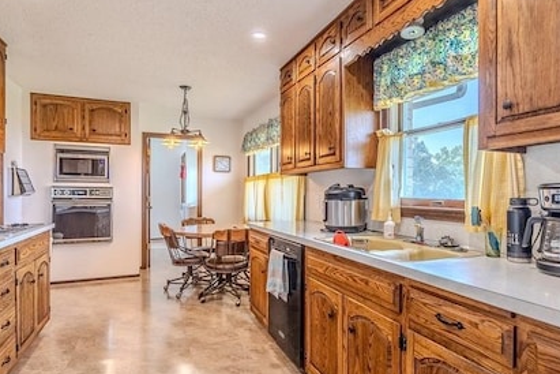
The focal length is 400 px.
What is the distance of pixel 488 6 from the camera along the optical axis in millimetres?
1520

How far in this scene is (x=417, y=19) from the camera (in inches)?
78.0

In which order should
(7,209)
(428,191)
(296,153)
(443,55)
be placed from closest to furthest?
(443,55) → (428,191) → (296,153) → (7,209)

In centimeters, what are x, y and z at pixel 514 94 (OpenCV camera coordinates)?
(87, -34, 141)

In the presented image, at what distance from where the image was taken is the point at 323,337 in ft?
7.59

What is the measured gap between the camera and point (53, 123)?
17.2ft

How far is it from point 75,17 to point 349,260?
8.42ft

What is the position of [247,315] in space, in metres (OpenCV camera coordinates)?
(-0.31, 1.27, 3.93)

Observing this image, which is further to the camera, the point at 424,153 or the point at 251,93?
the point at 251,93

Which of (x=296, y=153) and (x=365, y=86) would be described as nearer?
(x=365, y=86)

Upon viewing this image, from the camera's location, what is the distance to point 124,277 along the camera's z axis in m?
5.54

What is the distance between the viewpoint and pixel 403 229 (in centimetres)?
257

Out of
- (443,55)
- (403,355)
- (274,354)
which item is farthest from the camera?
(274,354)

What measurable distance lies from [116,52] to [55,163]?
90.3 inches

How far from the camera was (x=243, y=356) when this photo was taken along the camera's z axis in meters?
2.93

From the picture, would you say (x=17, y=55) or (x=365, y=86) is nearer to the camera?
(x=365, y=86)

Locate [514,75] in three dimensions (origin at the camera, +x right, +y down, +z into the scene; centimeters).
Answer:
(87, -41, 141)

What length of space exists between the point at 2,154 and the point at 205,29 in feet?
9.10

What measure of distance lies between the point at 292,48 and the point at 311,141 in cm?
87

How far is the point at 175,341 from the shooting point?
10.7ft

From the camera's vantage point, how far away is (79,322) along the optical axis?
3760 mm

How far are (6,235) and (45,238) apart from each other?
2.84 ft

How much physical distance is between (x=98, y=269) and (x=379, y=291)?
4.71 metres
